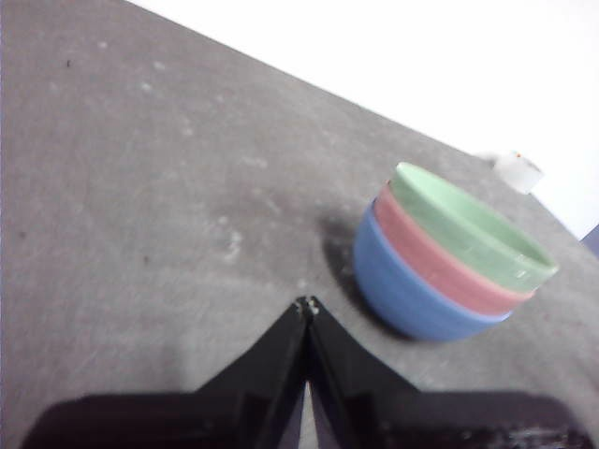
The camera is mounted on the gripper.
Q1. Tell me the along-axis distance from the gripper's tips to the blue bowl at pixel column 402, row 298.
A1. about 18.0 centimetres

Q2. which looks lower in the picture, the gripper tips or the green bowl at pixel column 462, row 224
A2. the gripper tips

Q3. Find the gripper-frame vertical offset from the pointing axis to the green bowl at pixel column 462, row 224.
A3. 3.1 centimetres down

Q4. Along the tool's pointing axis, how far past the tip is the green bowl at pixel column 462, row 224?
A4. about 16.8 centimetres

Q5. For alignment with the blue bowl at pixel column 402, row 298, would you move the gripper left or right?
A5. right

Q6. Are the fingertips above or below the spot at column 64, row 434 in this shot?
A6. above

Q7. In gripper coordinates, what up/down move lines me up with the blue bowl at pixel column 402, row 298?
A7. 9.6 centimetres down

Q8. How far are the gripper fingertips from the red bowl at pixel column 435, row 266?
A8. about 20.3 centimetres

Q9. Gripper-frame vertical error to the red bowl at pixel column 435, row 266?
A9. 6.3 centimetres down

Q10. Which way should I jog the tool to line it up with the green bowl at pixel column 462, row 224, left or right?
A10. right

